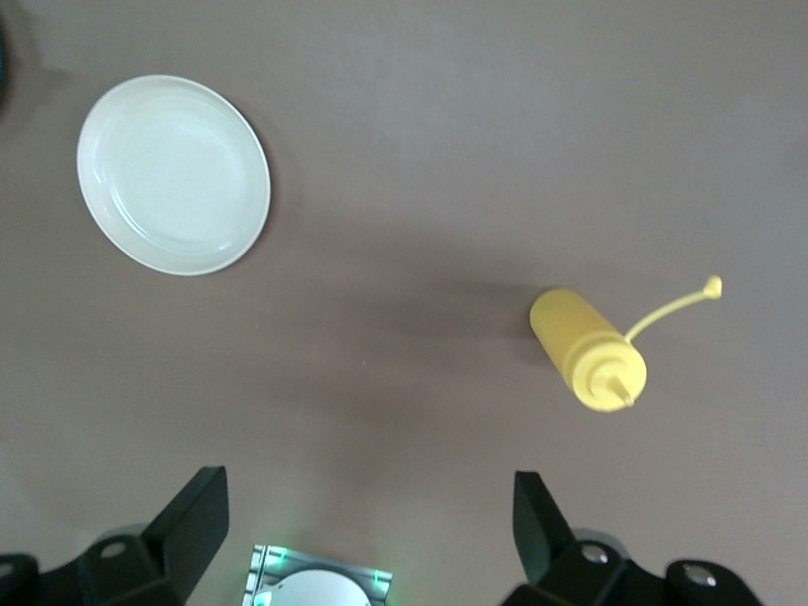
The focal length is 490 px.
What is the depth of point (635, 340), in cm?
56.4
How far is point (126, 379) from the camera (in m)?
0.596
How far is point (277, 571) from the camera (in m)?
0.680
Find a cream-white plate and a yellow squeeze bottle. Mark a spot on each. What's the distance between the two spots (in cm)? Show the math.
Cream-white plate: pixel (169, 158), depth ≈ 51.2 cm
Yellow squeeze bottle: pixel (596, 359), depth ≈ 38.9 cm
Offset in the image plane ≈ 44.8 cm
Depth offset = 51.2 - 38.9 = 12.3 cm
Total distance = √(offset in the image plane² + depth offset²) = √(44.8² + 12.3²) = 46.5 cm
